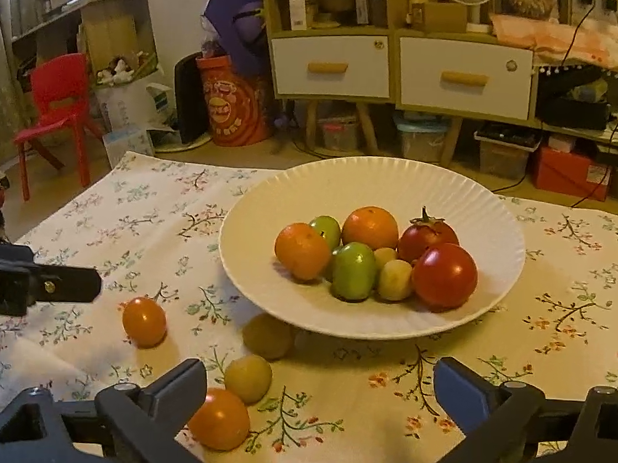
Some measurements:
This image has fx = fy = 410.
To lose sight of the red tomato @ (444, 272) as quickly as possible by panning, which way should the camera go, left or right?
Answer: left
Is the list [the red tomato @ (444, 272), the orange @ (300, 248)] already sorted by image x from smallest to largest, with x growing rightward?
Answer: no
